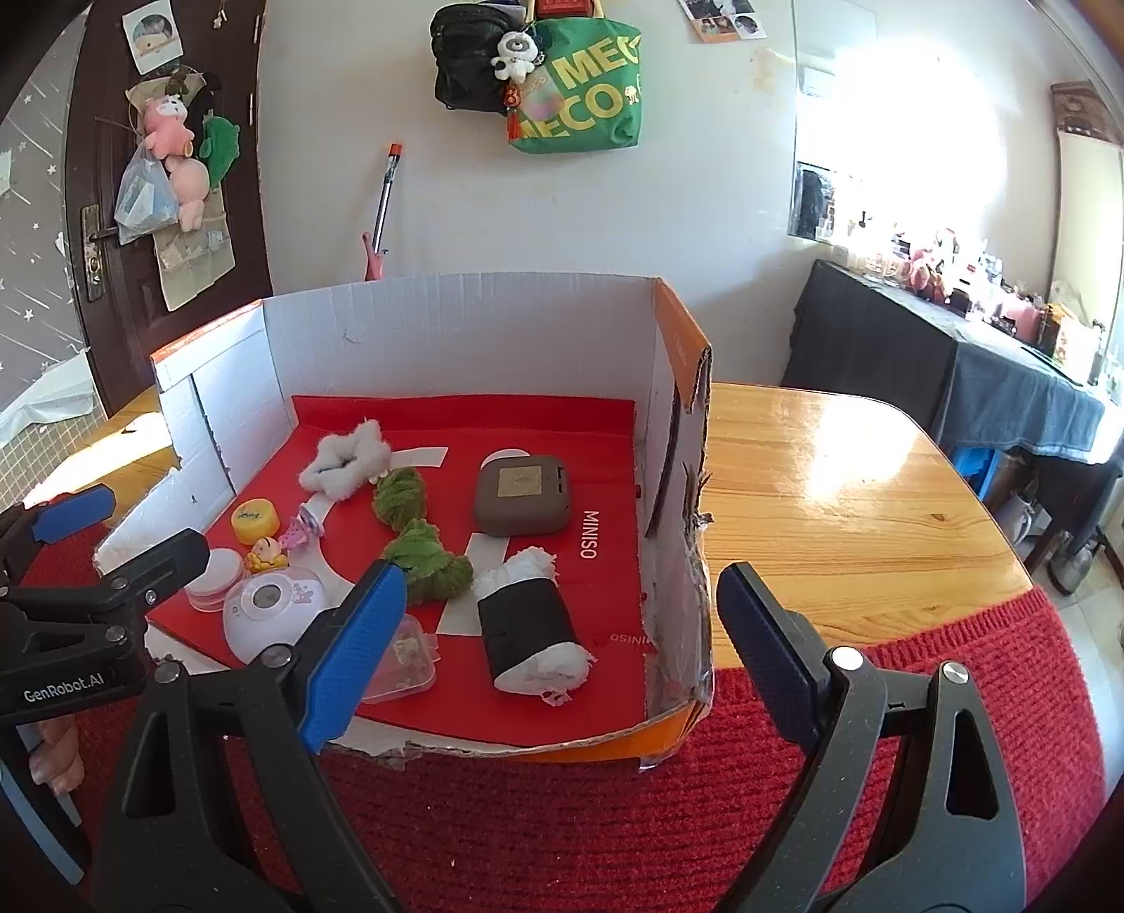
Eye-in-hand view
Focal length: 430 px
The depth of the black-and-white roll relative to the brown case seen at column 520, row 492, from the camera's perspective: closer.
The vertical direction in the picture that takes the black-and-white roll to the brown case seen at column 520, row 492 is up.
